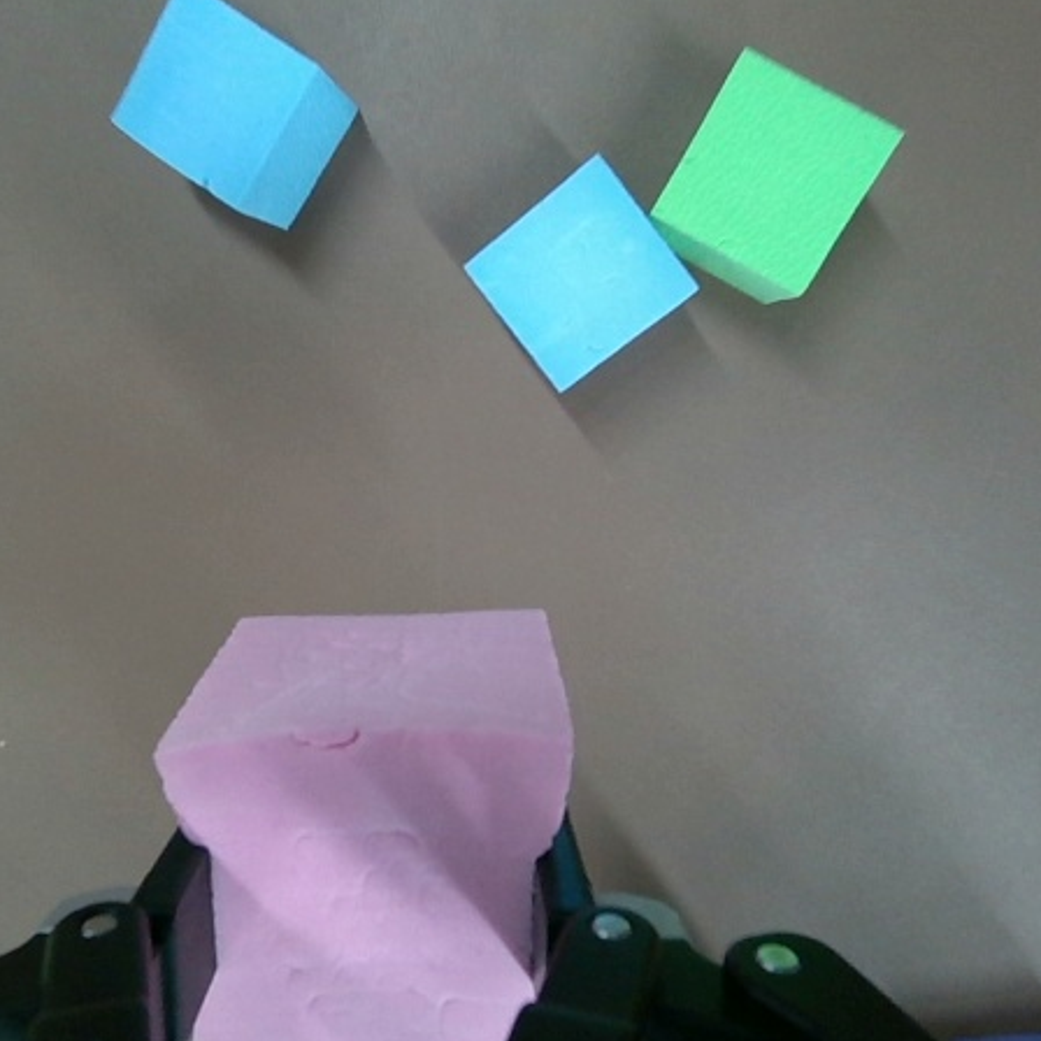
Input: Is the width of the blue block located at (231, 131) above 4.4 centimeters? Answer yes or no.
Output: Yes
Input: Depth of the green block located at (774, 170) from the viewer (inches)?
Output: 11.9 inches
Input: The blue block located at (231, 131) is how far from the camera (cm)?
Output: 33.2 centimeters
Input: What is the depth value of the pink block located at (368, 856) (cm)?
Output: 13.3 centimeters
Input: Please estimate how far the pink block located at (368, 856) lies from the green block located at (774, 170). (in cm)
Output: 27.1 centimeters
